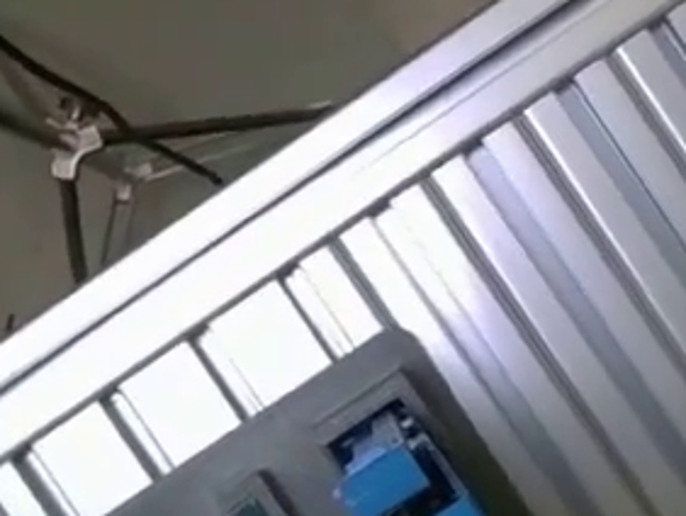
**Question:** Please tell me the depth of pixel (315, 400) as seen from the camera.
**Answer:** The camera is 13.4 inches from pixel (315, 400).

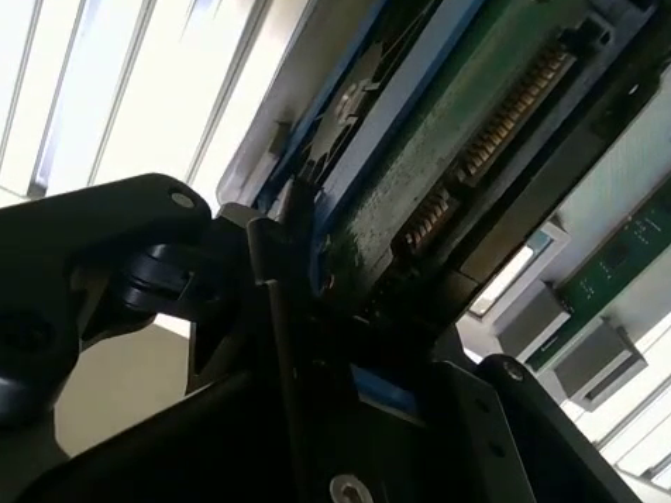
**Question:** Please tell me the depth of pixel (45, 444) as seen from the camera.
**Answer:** The camera is 2.6 inches from pixel (45, 444).

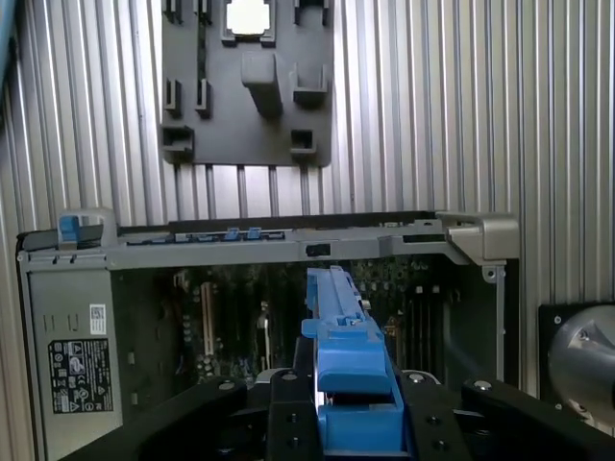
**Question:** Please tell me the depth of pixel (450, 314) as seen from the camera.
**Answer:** The camera is 18.5 inches from pixel (450, 314).

